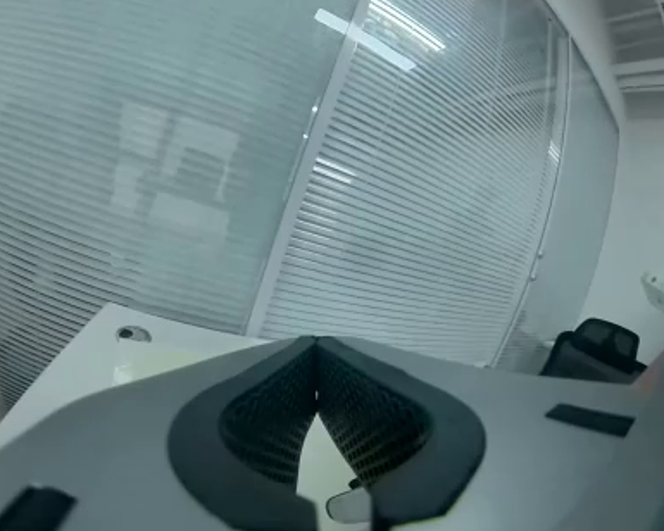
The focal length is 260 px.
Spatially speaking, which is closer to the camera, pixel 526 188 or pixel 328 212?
pixel 328 212

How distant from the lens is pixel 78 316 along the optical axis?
441 mm

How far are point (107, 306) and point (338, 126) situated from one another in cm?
63.6

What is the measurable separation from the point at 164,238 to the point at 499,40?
46.59 inches

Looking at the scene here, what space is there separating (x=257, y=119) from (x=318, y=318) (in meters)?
0.489

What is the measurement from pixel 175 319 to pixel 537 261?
51.48 inches

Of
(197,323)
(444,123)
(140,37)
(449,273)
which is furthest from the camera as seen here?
(449,273)

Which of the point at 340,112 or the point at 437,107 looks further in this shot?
the point at 437,107

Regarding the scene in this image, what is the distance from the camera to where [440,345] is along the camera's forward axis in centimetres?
88.7

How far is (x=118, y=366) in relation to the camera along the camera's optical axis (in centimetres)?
33.7

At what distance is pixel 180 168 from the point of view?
0.434m

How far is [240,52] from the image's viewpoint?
1.284ft

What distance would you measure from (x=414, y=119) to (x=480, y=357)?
3.185 ft

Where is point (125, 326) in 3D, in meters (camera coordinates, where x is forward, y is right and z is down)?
(0.420, -0.391, 0.135)

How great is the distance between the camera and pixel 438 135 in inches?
24.61

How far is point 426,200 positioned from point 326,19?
0.522 metres

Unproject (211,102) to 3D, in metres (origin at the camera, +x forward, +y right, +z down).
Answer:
(0.410, -0.237, -0.314)

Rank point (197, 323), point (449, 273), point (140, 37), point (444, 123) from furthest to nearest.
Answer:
point (449, 273), point (444, 123), point (197, 323), point (140, 37)

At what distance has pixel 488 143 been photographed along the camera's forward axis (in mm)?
704

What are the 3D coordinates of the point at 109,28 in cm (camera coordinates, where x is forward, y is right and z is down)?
(26.8, -44.0, -44.7)

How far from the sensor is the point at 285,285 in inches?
23.77

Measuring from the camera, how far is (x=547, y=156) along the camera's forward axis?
85.2 cm

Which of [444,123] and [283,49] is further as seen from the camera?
[444,123]
